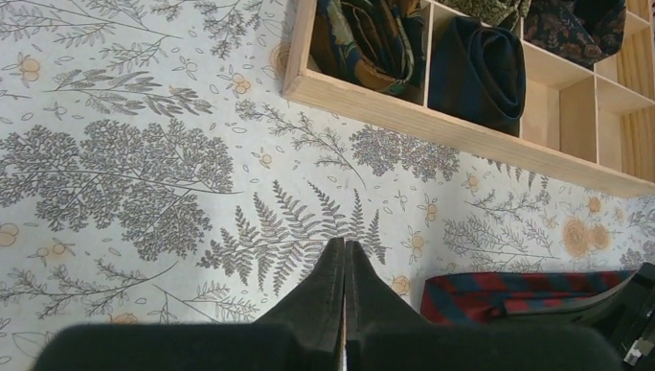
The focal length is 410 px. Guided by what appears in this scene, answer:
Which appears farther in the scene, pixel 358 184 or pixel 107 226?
pixel 358 184

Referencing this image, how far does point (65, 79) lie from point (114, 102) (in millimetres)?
34

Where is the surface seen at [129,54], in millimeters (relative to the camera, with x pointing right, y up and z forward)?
(-150, 100, 324)

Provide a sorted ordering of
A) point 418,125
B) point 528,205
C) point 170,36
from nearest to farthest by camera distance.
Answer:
point 170,36 → point 418,125 → point 528,205

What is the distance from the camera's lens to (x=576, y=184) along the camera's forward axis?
18.32 inches

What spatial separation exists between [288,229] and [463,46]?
22.1cm

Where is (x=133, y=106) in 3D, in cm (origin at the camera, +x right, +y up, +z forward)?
(-14.4, 5.8, 31.7)

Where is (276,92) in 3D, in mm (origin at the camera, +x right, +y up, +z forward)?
(-43, 80, 359)

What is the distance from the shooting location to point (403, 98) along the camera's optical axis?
364mm

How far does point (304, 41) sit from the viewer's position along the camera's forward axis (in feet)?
1.057

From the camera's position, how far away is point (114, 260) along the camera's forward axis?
0.958ft

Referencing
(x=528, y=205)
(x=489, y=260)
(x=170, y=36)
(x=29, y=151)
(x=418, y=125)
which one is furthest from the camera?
(x=528, y=205)

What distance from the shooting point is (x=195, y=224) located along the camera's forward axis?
0.315m

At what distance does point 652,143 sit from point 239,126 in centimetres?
47.9

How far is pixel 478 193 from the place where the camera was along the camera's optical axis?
0.413m

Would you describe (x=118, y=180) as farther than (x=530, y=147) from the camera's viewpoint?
No

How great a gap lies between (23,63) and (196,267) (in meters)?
0.185

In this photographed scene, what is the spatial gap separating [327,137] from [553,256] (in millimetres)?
284

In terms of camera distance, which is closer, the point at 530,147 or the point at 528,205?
the point at 530,147

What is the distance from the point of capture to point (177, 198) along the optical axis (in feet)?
1.032

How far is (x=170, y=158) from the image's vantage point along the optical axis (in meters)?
0.319

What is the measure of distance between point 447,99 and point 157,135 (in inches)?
9.82

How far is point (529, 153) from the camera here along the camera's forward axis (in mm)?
399
